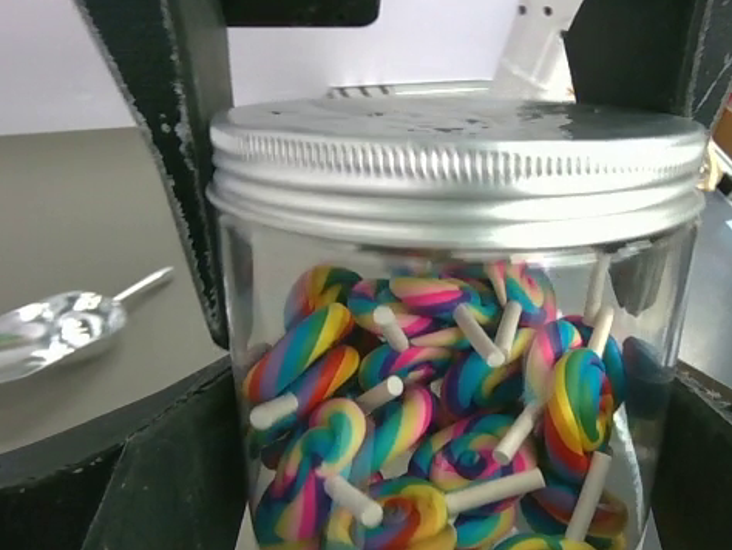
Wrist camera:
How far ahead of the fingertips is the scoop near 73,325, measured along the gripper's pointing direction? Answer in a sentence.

The scoop near 73,325 is 19.0 cm ahead.

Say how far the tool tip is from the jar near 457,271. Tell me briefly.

7.0 cm, roughly.

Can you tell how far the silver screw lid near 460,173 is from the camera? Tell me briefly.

Looks like 7.6 cm.

